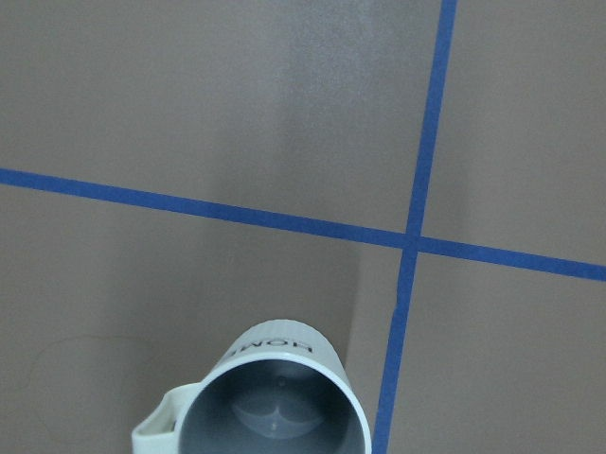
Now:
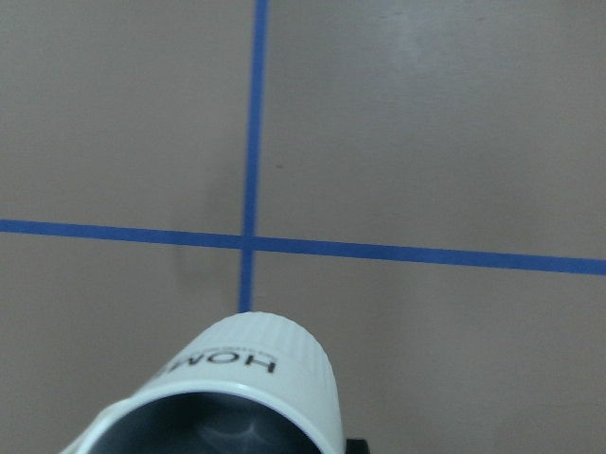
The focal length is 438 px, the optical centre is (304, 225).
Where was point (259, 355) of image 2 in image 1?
moved
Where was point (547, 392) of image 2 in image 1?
[101, 322]
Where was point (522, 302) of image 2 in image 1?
[87, 230]
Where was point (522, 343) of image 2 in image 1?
[82, 272]
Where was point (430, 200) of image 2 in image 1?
[11, 118]
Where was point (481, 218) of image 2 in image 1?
[58, 142]
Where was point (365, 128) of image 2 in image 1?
out of view
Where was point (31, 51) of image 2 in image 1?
out of view
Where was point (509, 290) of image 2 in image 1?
[77, 218]
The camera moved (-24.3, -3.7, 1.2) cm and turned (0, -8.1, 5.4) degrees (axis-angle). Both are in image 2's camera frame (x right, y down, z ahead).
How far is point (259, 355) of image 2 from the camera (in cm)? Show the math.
In image 1: it moved, so can't triangulate
Depth ≈ 12.5 cm
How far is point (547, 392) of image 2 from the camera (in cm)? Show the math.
In image 1: (101, 322)
Lens distortion: small
With the camera's turn undone = (101, 322) rotated by (0, 8.1, -5.4) degrees = (181, 332)
Disparity in x = 181 − 547 = -366 px
Pixels from centre = 181 − 304 = -123 px
Depth = (focal length × move right − pixels from centre × move ahead) / disparity = (438 × (-24.3) − (-123) × 1.2) / (-366) = (-10643.4 − (-147.6)) / (-366) = -10495.8 / (-366) = 28.7 cm
